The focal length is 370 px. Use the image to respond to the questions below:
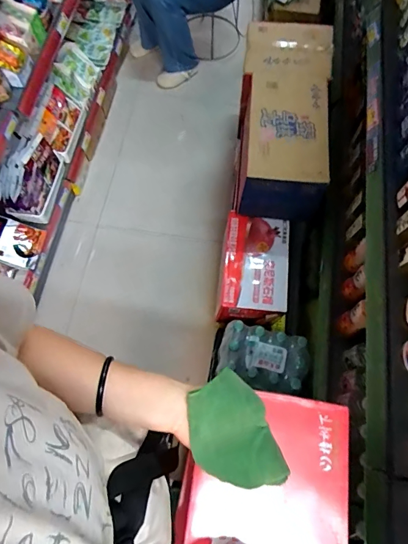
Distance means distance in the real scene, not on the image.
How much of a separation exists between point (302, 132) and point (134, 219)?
928 mm

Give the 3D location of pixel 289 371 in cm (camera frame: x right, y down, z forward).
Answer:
(23.3, 27.3, 102.1)

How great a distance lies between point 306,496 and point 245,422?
159mm

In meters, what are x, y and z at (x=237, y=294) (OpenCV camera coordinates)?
(0.104, 0.068, 1.143)

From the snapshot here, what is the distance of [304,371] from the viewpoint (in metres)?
1.04

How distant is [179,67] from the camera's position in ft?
6.22

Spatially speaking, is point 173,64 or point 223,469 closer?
point 223,469

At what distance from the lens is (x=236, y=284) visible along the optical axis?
1.16 meters

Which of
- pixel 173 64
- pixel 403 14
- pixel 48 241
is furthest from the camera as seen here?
pixel 173 64

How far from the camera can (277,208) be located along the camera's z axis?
1.15 metres

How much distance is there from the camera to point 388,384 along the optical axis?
2.344 ft

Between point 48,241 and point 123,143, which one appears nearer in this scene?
point 48,241

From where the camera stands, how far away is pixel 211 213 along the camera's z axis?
1.75 m

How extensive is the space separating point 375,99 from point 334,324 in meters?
0.59

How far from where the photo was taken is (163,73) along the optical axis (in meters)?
1.88

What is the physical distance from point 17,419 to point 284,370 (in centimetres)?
85.4

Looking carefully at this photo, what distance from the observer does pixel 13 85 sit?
1.20 meters

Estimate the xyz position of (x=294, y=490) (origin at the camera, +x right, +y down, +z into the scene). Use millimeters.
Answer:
(125, 304, 519)

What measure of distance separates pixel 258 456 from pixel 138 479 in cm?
15.5

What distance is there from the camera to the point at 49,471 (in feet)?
0.85

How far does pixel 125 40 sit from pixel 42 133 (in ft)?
2.46

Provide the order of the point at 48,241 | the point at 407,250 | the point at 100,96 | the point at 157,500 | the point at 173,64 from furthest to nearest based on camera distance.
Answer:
the point at 173,64 > the point at 100,96 > the point at 48,241 > the point at 407,250 > the point at 157,500

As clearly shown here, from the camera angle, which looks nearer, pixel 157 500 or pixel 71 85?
pixel 157 500
